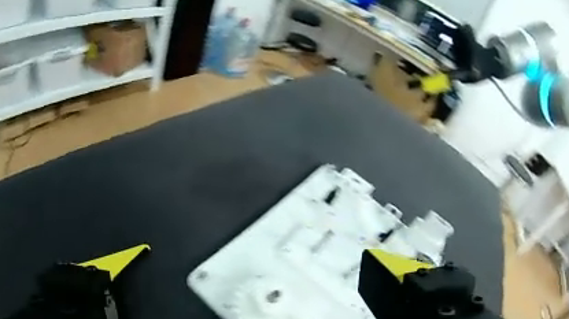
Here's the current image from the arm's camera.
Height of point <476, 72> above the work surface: 25.6 centimetres
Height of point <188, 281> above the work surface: 0.0 centimetres
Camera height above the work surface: 27.3 centimetres
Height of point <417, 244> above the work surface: 1.5 centimetres
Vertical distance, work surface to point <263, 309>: 3.4 centimetres
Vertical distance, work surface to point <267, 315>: 2.7 centimetres
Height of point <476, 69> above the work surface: 26.1 centimetres
